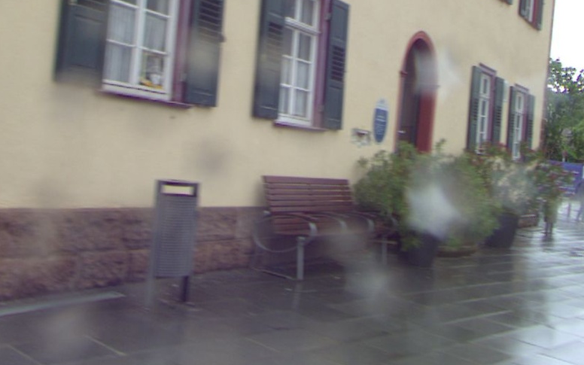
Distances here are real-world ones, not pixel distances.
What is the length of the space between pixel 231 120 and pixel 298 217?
3.71ft

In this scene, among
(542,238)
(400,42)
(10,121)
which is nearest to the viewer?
(10,121)

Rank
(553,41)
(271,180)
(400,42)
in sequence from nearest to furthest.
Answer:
(271,180)
(400,42)
(553,41)

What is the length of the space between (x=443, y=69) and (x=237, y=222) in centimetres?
632

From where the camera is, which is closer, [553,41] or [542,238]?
[542,238]

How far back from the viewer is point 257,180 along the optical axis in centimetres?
785

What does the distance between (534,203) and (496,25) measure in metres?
3.82

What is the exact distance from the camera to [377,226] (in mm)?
9973

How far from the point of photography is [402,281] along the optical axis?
28.8 ft

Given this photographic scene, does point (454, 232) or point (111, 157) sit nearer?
point (111, 157)

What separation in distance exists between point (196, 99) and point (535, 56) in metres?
12.9

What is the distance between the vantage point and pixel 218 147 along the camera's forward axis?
7206 millimetres

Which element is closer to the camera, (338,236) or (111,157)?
(111,157)

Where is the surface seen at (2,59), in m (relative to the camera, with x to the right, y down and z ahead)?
(-2.00, -0.81, 4.97)

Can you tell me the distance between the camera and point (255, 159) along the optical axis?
7732 mm

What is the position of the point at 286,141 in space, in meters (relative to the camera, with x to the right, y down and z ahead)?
(-0.07, -0.45, 8.27)

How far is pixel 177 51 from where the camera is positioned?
664cm

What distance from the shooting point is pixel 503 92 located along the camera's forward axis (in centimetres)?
1552

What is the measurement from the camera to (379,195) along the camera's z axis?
29.8 ft

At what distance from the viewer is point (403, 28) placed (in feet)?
35.5

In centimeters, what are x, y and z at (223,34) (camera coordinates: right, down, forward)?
(-66, -135, 698)

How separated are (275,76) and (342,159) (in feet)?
6.61

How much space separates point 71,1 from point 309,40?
4155 mm
